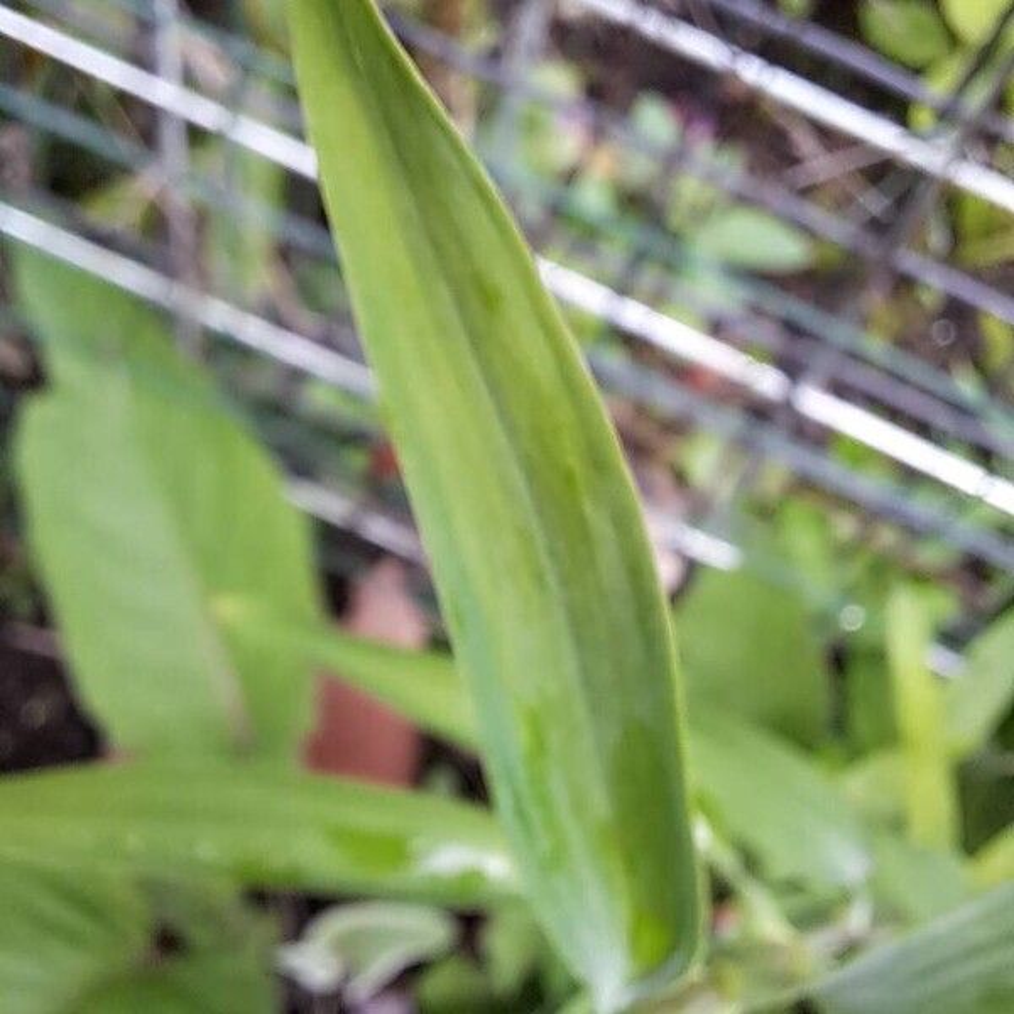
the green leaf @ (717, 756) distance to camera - 0.32 m
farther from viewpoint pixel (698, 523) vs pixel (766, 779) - Pixel (698, 523)
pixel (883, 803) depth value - 0.35 m
